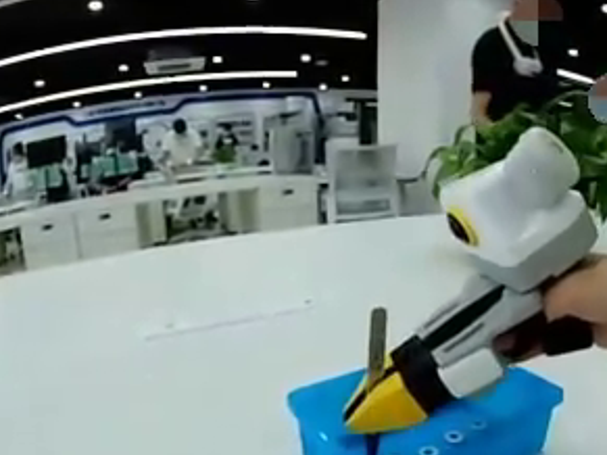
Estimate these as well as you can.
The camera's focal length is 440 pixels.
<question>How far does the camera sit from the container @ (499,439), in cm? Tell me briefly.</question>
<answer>It's about 23.2 centimetres away.</answer>
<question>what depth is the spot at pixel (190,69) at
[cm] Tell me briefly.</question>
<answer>Approximately 519.4 centimetres.</answer>
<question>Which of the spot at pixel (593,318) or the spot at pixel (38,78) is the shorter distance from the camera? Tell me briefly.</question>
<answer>The spot at pixel (593,318) is closer.</answer>
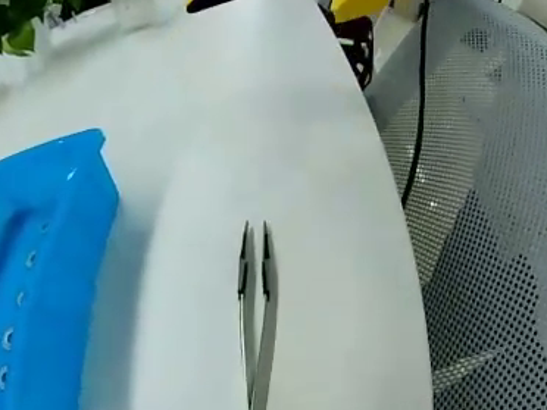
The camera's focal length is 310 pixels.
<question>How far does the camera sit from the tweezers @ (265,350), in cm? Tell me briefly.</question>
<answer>It's about 12.9 centimetres away.</answer>
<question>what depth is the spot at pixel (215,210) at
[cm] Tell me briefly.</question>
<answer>Approximately 18.5 centimetres.</answer>
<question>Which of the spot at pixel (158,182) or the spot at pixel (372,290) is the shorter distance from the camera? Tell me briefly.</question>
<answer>The spot at pixel (372,290) is closer.</answer>
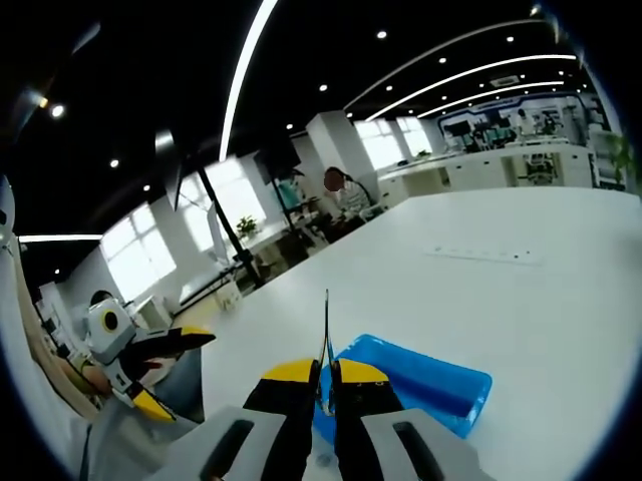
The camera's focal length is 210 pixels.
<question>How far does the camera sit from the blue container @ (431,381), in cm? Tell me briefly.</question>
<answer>It's about 17.0 centimetres away.</answer>
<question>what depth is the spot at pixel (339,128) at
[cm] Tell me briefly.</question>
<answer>Approximately 352.2 centimetres.</answer>
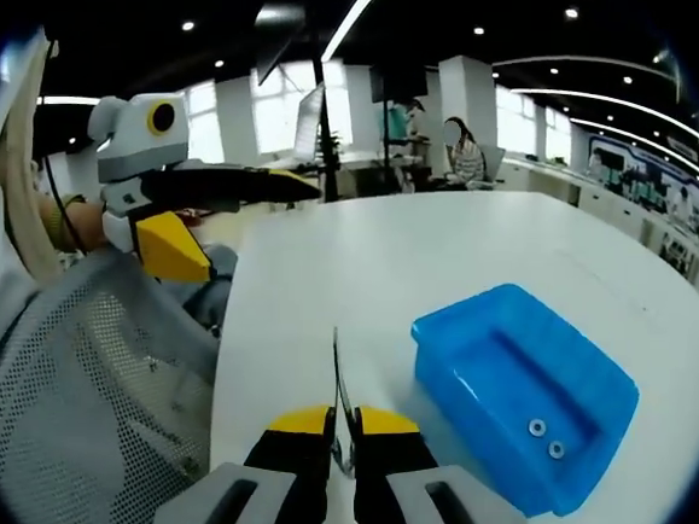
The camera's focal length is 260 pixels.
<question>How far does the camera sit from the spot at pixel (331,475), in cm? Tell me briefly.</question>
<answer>It's about 11.9 centimetres away.</answer>
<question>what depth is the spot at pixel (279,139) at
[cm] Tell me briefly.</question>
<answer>Approximately 369.2 centimetres.</answer>
